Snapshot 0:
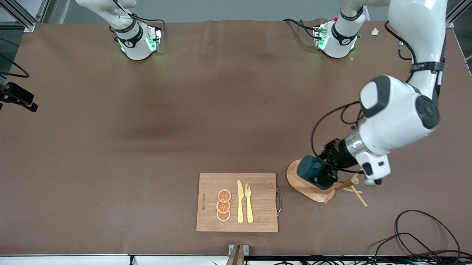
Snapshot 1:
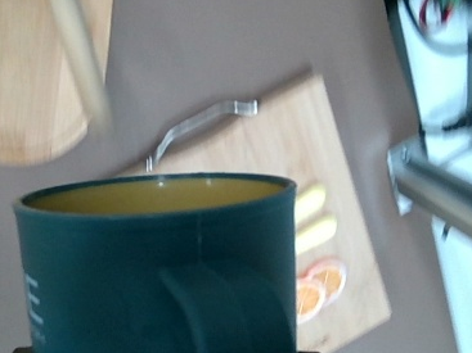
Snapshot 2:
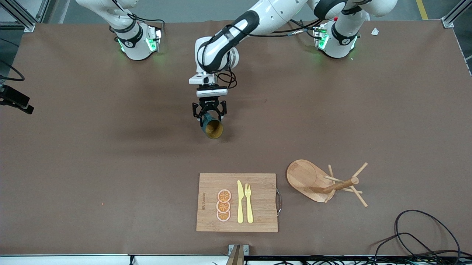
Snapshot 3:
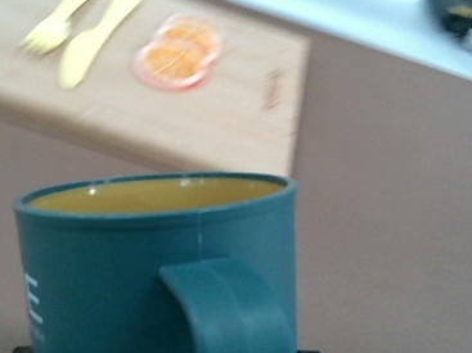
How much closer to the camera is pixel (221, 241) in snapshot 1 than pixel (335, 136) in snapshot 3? 325mm
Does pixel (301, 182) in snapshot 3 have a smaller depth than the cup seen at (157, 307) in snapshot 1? no
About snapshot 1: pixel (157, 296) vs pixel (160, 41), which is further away pixel (160, 41)
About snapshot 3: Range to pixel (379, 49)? 600mm
